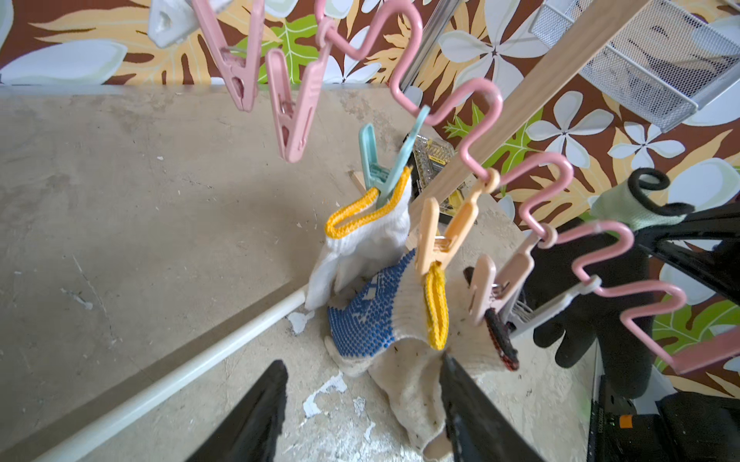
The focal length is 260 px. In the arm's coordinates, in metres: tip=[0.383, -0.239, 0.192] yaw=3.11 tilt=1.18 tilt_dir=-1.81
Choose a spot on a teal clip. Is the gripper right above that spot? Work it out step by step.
Teal clip: at (381, 178)
Where the gripper would land: (272, 413)
Error right in the image ≈ 0.014 m
Error up in the image ≈ 0.108 m
Image right, in the arm's axes = (cos(yaw), sin(yaw)) = (cos(3.11), sin(3.11)) = (-1.000, 0.032)
Image up, in the arm's axes = (-sin(yaw), cos(yaw)) = (-0.032, -1.000)
Move = error right × image right + error up × image up = 0.014 × (-1.000, 0.032) + 0.108 × (-0.032, -1.000) = (-0.017, -0.108) m
New position = tip + move = (0.383, -0.239) + (-0.017, -0.108) = (0.366, -0.347) m
Length of the move = √((-0.017)² + (-0.108)²) = 0.109 m
Lined up (within 0.02 m)? 0.109 ≥ 0.02, so no
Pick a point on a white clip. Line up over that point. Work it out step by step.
White clip: at (528, 318)
Where the gripper would land: (272, 413)
Error right in the image ≈ 0.140 m
Error up in the image ≈ 0.047 m
Image right, in the arm's axes = (cos(yaw), sin(yaw)) = (cos(3.11), sin(3.11)) = (-1.000, 0.032)
Image up, in the arm's axes = (-sin(yaw), cos(yaw)) = (-0.032, -1.000)
Move = error right × image right + error up × image up = 0.140 × (-1.000, 0.032) + 0.047 × (-0.032, -1.000) = (-0.142, -0.043) m
New position = tip + move = (0.383, -0.239) + (-0.142, -0.043) = (0.241, -0.282) m
Length of the move = √((-0.142)² + (-0.043)²) = 0.148 m
Lined up to begin with (within 0.02 m)? 0.148 ≥ 0.02, so no
